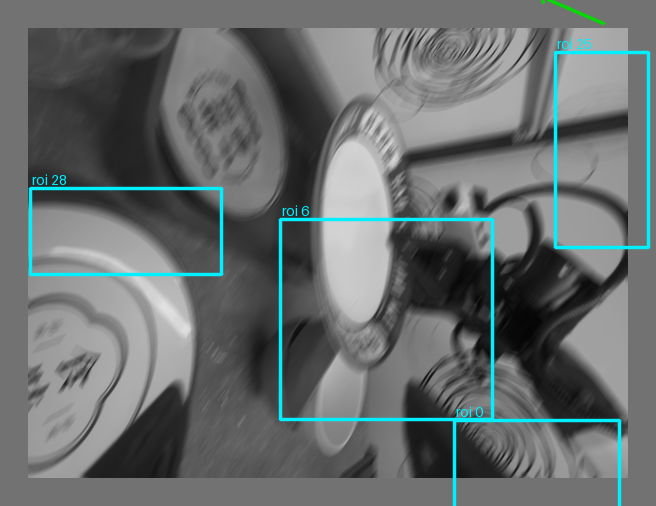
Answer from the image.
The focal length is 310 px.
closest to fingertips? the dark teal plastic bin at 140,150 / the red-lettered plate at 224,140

The dark teal plastic bin

